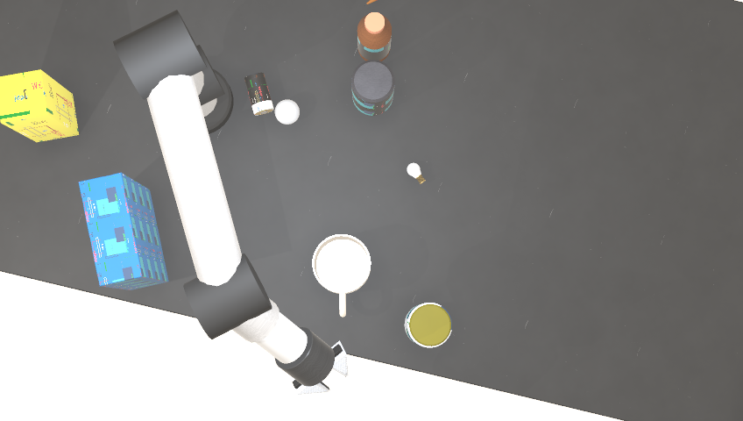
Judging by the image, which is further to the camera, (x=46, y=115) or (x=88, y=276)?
(x=88, y=276)

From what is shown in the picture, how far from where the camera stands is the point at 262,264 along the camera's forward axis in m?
1.886

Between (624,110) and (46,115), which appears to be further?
(624,110)

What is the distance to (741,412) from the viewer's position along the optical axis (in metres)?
1.867

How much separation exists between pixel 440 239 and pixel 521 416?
0.816 m

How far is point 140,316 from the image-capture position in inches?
101.79

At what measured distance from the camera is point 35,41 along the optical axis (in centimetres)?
191.8

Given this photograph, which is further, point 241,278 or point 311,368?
point 311,368

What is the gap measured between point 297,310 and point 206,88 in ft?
1.285

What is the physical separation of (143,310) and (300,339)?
3.408ft

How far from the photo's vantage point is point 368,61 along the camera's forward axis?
5.885 ft

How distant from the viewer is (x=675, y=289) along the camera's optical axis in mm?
1884

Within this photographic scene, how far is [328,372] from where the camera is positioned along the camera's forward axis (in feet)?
5.452

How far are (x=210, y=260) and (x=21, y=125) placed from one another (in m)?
0.436

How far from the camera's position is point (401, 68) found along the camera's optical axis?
6.286 feet

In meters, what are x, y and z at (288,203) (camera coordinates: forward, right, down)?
(1.895, -0.133, -0.012)

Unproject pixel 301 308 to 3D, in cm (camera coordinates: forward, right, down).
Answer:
(187.9, -11.1, 15.5)
